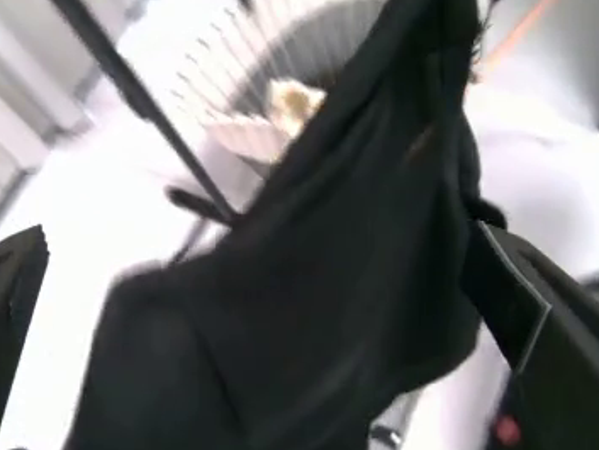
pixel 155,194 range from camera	140.5 cm
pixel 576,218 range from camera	116.5 cm
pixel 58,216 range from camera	143.9 cm
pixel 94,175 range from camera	147.9 cm
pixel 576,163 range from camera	121.6 cm
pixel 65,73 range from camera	151.5 cm
